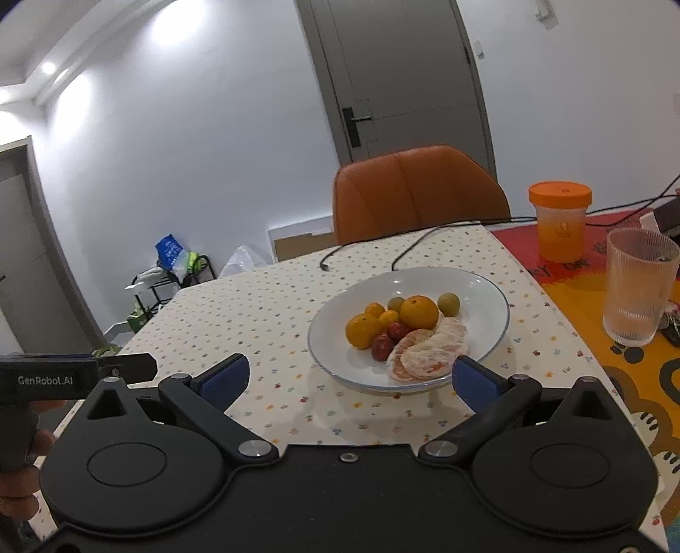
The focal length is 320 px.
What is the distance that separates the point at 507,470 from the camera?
0.046m

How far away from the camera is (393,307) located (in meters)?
0.362

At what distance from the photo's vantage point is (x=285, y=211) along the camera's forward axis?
1836mm

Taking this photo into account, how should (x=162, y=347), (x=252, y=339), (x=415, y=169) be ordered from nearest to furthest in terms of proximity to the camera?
(x=252, y=339), (x=162, y=347), (x=415, y=169)

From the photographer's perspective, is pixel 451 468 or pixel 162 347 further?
pixel 162 347

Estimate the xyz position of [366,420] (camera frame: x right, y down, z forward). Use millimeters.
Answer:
(15, 119, 253)

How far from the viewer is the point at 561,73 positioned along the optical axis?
70.7 centimetres

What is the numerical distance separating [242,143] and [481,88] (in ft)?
4.643

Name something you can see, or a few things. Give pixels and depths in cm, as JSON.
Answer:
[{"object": "small oranges", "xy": [419, 312], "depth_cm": 32.3}, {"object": "peeled segments", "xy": [429, 355], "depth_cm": 26.5}, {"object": "tabletop", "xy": [264, 315], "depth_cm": 47.4}]

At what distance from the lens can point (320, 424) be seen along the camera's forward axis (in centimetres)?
26.0

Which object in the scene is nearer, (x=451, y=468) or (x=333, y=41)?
(x=451, y=468)

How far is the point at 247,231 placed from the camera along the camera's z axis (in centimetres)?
189.7

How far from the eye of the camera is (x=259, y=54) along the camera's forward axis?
142.3 centimetres

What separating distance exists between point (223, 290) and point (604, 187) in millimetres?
1102

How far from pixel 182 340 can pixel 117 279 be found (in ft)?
7.635

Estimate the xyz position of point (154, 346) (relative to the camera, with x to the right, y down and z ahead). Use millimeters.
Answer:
(-335, 112, 465)

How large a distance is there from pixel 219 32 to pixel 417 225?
1737 millimetres

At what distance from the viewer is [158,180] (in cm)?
176.3
